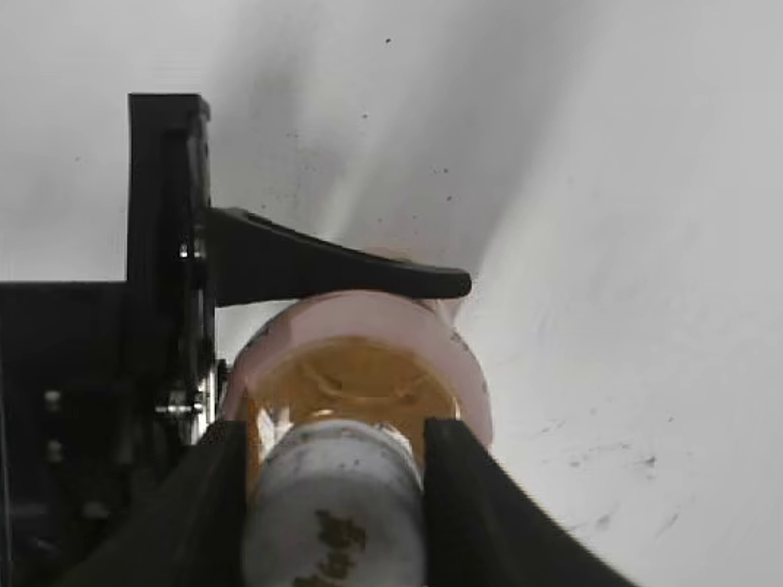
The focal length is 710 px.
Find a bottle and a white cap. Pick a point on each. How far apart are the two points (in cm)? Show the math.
Bottle: at (336, 386), depth: about 14.9 cm
White cap: at (333, 555), depth: about 10.7 cm
Offset across the image: about 2.2 cm
Depth offset = 14.9 - 10.7 = 4.2 cm
Straight-line distance = sqrt(offset across the image^2 + depth offset^2) = sqrt(2.2^2 + 4.2^2) = 4.7 cm
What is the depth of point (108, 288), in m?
0.179
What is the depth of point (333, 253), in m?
0.186
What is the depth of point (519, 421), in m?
0.325
